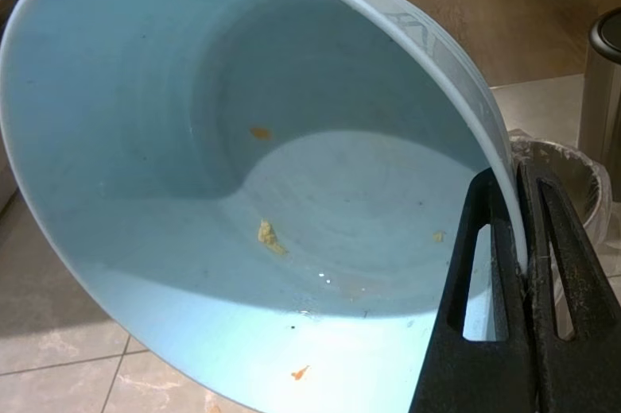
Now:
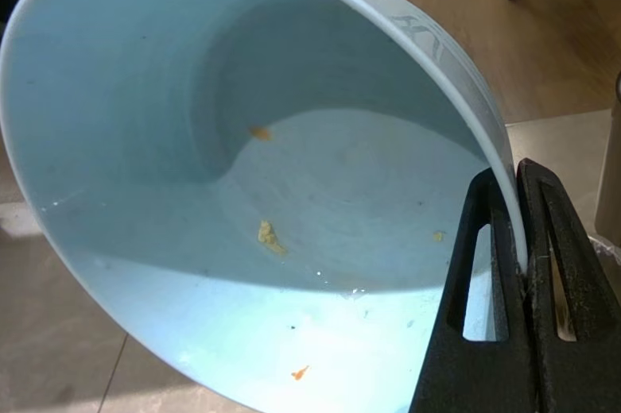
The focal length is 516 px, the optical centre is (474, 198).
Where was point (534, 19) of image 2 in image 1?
out of view
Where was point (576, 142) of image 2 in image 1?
[559, 101]
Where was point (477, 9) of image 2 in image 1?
out of view
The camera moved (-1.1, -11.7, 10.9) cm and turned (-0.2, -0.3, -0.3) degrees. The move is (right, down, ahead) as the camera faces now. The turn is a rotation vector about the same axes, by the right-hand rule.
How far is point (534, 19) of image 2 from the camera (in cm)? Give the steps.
In image 1: out of view, so can't triangulate
Depth ≈ 155.3 cm
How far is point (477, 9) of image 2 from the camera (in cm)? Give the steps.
In image 1: out of view, so can't triangulate
Depth ≈ 162.8 cm
